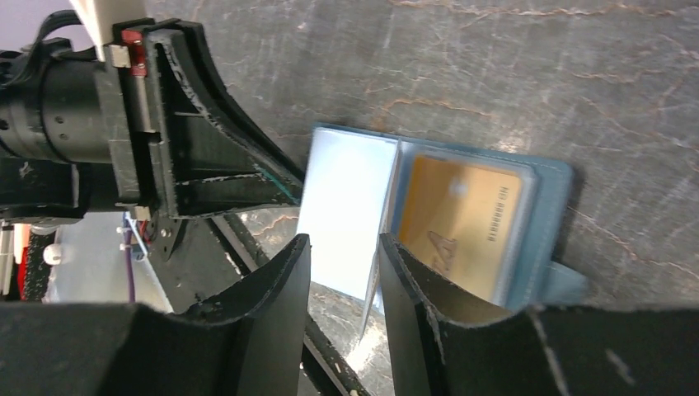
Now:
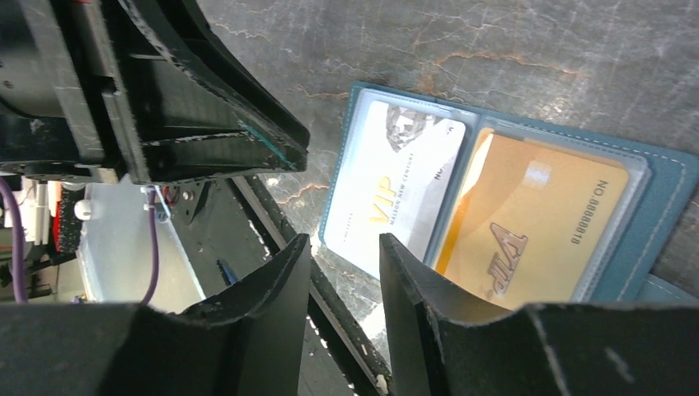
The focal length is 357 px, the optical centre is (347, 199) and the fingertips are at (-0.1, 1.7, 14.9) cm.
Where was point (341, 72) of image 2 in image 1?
[306, 115]
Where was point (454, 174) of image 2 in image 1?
[398, 193]
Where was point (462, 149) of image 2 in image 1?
[402, 172]
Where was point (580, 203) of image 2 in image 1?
[491, 207]
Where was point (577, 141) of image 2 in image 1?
[483, 158]
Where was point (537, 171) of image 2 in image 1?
[457, 184]
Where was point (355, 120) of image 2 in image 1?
[314, 154]
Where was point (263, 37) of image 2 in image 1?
[236, 86]
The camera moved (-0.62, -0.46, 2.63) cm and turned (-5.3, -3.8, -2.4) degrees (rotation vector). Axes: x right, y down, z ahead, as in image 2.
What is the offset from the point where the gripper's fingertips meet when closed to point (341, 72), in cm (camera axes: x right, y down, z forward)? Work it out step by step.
In image 1: (306, 115)
Lens distortion: small
Without the rotation = (306, 115) rotated by (5.3, 3.8, 2.4) degrees = (333, 79)
Disparity in x = 333 − 341 = -8 px, too small to triangulate
Depth ≈ 22.1 cm
Right of the camera = (x − centre x) × depth / focal length = (341 − 347) × 22.1 / 357 = -0.4 cm
Down from the camera = (y − centre y) × depth / focal length = (72 − 199) × 22.1 / 357 = -7.9 cm
From the fingertips = (right, down, depth) − fingertips = (-0.4, -7.9, 22.1) − (-0.1, 1.7, 14.9) = (-0.3, -9.6, 7.2) cm
If I closed now, would that point be between the fingertips? no
